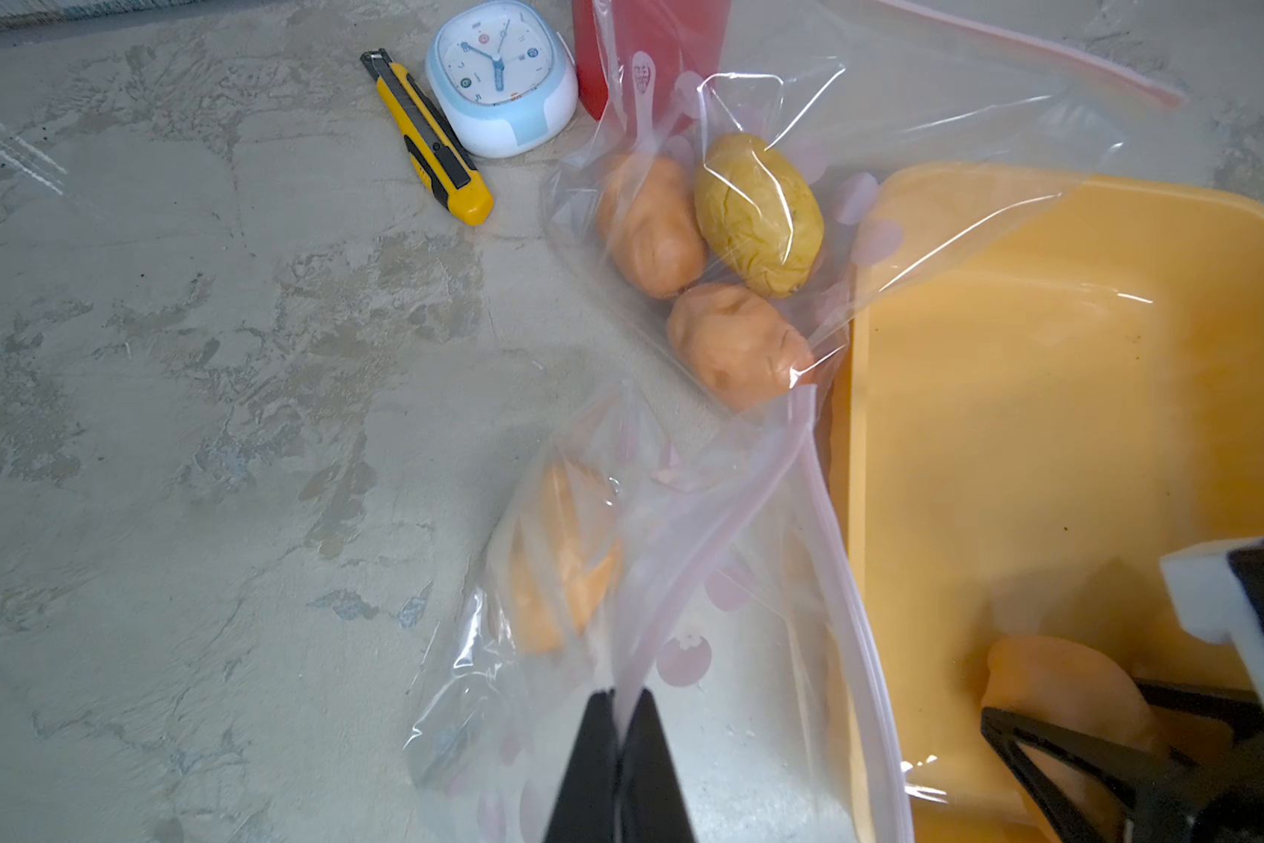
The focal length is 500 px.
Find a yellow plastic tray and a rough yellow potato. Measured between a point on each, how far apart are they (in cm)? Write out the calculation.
Yellow plastic tray: pixel (1094, 403), depth ≈ 32.4 cm
Rough yellow potato: pixel (760, 216), depth ≈ 26.2 cm
Offset in the image plane ≈ 25.1 cm
Depth offset = 32.4 − 26.2 = 6.2 cm
Straight-line distance = √(offset in the image plane² + depth offset²) = √(25.1² + 6.2²) = 25.9 cm
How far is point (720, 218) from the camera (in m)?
0.276
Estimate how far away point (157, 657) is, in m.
0.293
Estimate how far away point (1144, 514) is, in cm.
30.8
